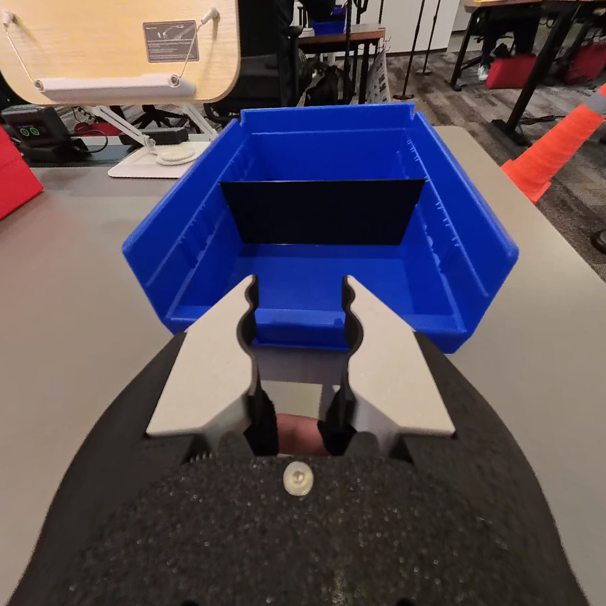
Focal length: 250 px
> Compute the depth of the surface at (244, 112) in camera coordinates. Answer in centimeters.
About 31.8 centimeters
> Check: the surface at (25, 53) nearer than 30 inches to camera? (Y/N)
Y
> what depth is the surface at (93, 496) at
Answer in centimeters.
About 5.1 centimeters
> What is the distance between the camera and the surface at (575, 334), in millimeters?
About 207 millimeters
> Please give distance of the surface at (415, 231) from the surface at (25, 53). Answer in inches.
About 22.1 inches
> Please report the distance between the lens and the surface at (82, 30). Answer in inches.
About 12.9 inches
